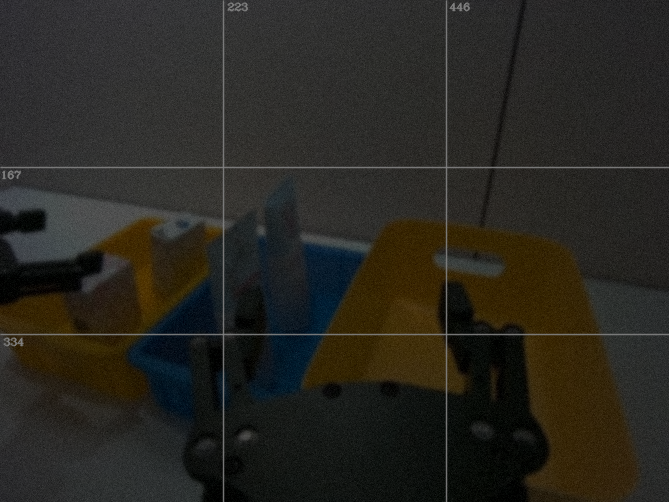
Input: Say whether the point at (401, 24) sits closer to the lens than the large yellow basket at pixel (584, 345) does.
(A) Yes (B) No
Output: (B) No
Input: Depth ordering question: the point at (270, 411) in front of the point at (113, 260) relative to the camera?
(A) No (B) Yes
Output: (B) Yes
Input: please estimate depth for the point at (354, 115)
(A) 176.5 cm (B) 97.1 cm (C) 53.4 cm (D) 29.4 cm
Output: (C) 53.4 cm
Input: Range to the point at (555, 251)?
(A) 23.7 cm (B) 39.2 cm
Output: (B) 39.2 cm
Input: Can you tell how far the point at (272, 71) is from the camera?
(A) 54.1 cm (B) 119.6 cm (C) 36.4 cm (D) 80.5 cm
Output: (A) 54.1 cm
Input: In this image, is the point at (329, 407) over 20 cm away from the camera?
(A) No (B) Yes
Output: (A) No
